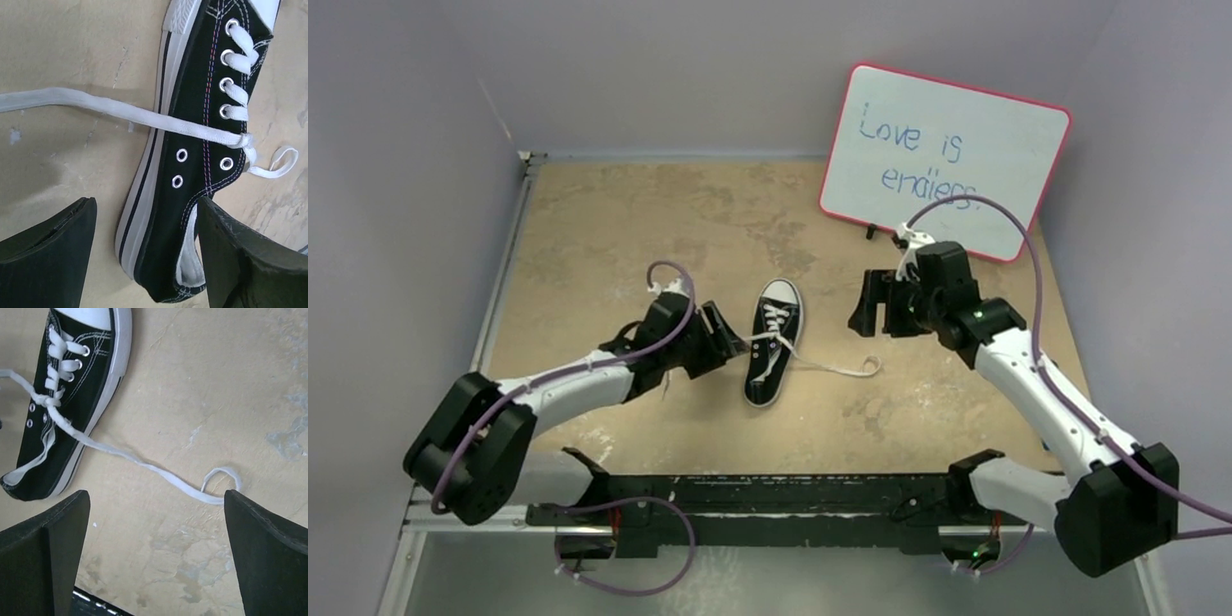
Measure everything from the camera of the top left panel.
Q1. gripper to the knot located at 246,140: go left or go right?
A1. Right

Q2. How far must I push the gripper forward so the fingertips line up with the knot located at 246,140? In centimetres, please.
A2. 4.9 centimetres

